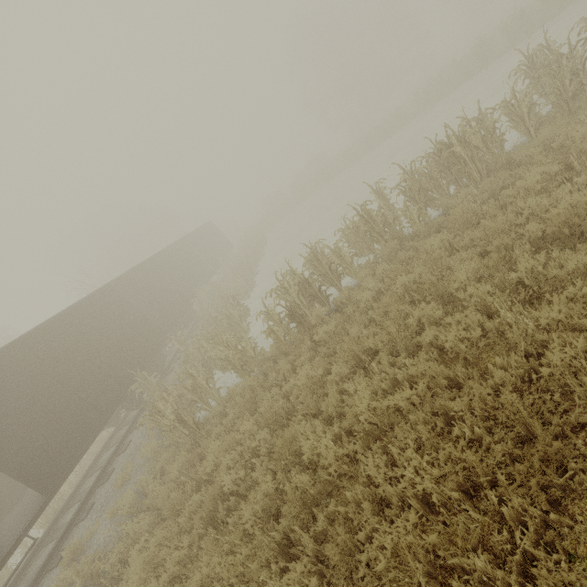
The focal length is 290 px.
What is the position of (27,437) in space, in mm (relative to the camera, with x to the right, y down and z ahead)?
(-6941, 3776, 7672)

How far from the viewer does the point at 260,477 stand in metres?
4.74

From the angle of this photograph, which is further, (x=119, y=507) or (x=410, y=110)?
(x=410, y=110)

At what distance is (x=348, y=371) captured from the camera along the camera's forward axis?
5742 millimetres

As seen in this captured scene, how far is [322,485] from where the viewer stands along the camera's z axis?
14.4 ft

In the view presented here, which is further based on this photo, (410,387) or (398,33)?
(398,33)

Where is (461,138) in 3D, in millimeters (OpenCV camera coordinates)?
(4820, -4453, 8406)

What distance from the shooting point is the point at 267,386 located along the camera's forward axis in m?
7.47

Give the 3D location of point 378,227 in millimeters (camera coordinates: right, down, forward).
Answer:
(2457, -1926, 8500)

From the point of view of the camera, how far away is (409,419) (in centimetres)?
436

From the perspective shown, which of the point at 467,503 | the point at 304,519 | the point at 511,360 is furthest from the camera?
the point at 304,519

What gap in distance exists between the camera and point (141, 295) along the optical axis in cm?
1483

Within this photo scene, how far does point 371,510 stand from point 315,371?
283 cm

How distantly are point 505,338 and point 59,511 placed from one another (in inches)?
509

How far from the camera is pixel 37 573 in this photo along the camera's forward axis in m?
6.90

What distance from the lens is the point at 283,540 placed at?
4109 millimetres

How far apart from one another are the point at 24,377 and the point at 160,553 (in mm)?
6805

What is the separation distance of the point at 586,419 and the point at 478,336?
1.42 metres

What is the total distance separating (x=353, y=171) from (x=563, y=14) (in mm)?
15911

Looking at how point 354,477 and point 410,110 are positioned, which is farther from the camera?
point 410,110

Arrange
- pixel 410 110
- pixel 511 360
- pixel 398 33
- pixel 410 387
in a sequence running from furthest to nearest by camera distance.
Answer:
pixel 398 33 > pixel 410 110 > pixel 410 387 > pixel 511 360

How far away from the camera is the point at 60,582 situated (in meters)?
6.38
